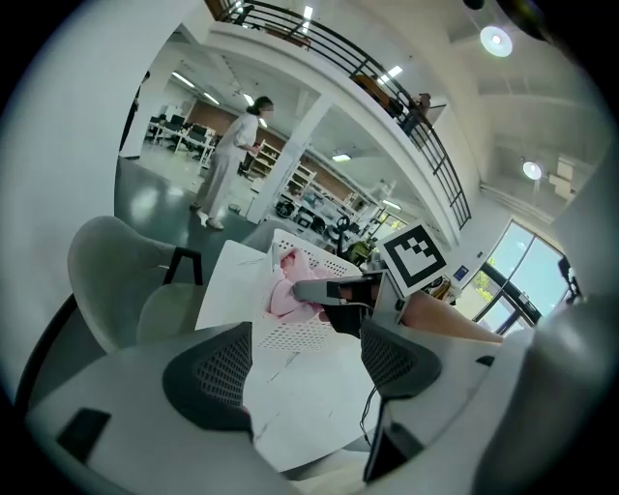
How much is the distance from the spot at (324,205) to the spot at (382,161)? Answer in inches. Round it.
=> 86 inches
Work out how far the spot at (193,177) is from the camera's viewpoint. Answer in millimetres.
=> 2980 millimetres
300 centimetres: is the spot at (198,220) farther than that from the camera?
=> no
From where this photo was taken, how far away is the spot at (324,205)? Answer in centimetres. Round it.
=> 264 centimetres
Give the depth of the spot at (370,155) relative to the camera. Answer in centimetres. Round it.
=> 295 centimetres
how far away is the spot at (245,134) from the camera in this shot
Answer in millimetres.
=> 1338 millimetres
